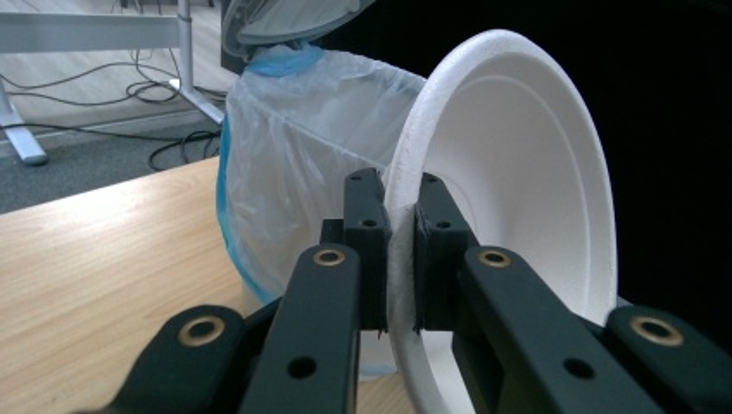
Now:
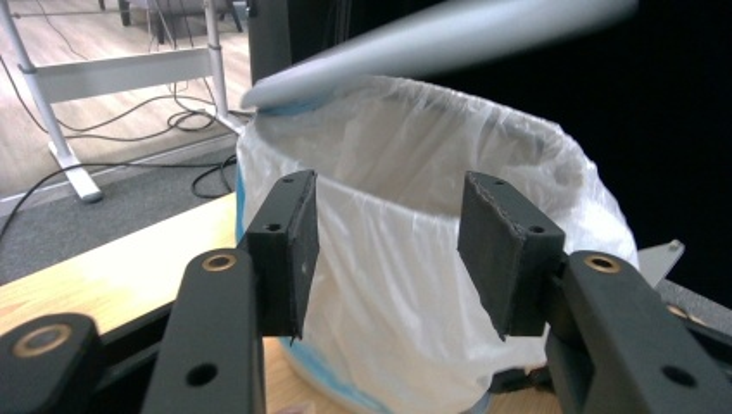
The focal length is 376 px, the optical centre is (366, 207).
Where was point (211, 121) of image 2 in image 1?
[174, 95]
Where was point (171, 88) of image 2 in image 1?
[133, 55]
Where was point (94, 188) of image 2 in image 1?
[38, 151]
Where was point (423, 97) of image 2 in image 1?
[397, 81]
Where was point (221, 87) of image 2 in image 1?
[188, 61]
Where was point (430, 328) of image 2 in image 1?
hidden
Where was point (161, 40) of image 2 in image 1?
[124, 4]
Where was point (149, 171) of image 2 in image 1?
[102, 139]
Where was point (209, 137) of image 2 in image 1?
[171, 110]
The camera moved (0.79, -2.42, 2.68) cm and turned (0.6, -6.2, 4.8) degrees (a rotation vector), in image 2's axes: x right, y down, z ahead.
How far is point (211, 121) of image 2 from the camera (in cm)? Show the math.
In image 1: (174, 95)
Lens distortion: small
Without the rotation = (174, 95) rotated by (-0.6, 6.2, -4.8) degrees = (215, 118)
Parallax in x = 215 - 211 = 4 px, too small to triangulate
Estimated depth ≈ 209.6 cm
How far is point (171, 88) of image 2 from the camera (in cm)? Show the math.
In image 1: (133, 55)
Lens distortion: small
Without the rotation = (133, 55) rotated by (-0.6, 6.2, -4.8) degrees = (176, 85)
Parallax in x = 176 - 171 = 5 px, too small to triangulate
Estimated depth ≈ 232.8 cm
